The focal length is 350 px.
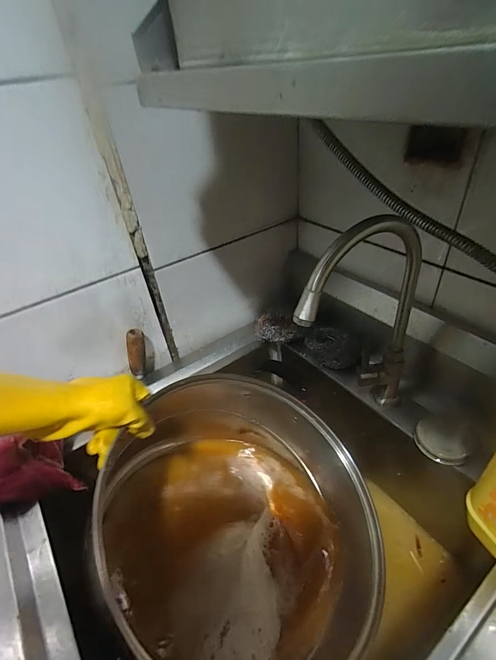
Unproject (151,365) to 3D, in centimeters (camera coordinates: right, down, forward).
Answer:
(-19.2, 7.4, 69.9)

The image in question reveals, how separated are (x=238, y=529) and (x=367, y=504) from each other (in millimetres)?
229

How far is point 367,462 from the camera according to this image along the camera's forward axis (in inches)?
25.83

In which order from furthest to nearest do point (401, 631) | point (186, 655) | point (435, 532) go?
point (435, 532)
point (401, 631)
point (186, 655)

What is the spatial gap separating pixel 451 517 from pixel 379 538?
16.6 centimetres

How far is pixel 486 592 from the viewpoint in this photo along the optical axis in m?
0.360

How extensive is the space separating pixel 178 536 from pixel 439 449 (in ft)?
1.432

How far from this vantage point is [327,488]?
0.620 m

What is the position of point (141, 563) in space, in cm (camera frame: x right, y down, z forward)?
(-16.2, 35.8, 51.9)

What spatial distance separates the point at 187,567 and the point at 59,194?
1.898 ft

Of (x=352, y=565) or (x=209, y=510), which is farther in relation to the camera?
(x=209, y=510)

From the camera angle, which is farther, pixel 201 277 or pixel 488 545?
pixel 201 277

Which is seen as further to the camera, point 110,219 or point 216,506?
point 216,506

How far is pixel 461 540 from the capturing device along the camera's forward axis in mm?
561

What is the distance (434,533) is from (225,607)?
1.250ft

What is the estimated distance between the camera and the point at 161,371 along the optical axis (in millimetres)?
702

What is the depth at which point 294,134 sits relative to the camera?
1.583 ft

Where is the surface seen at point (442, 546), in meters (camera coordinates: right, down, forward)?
(0.341, 0.381, 0.578)

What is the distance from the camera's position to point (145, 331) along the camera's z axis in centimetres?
65.9

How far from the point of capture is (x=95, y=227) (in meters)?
0.524

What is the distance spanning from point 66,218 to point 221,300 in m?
0.303

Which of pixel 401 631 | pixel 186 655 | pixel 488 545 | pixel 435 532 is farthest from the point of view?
pixel 435 532

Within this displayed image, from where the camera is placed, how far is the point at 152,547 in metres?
0.540
